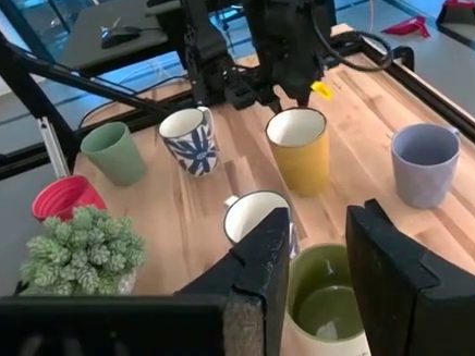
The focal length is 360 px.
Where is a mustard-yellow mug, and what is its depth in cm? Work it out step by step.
Position in the image: (295, 127)
Edge pixels: (296, 108), (298, 194)
Apparent size = √((298 - 296)² + (194 - 108)²) = 86 px
Physical size ≈ 13.8 cm
Depth = focal length · physical size / apparent size = 360 · 13.8 / 86 = 57.8 cm
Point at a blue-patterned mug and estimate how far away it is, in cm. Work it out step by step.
Position in the image: (186, 127)
Edge pixels: (183, 110), (194, 176)
Apparent size = √((194 - 183)² + (176 - 110)²) = 67 px
Physical size ≈ 12.1 cm
Depth = focal length · physical size / apparent size = 360 · 12.1 / 67 = 65.0 cm
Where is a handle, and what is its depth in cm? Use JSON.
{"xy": [204, 109], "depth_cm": 64.3}
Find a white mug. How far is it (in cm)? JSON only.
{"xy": [252, 207], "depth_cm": 45.8}
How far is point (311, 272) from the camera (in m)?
0.370
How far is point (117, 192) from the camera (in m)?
0.683
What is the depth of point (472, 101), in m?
2.023
